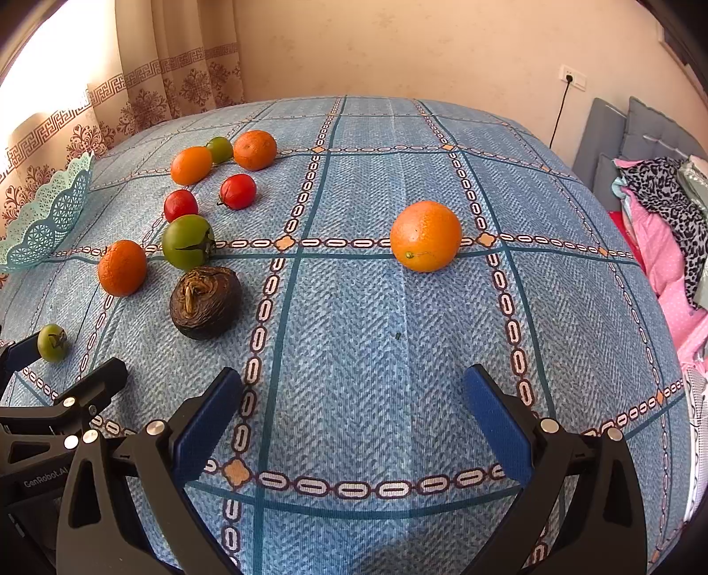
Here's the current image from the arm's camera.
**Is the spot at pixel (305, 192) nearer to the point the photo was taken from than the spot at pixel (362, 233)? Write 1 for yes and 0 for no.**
0

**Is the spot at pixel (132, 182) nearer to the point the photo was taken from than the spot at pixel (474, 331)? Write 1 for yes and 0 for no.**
0

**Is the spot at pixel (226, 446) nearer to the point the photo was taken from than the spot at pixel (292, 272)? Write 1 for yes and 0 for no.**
1

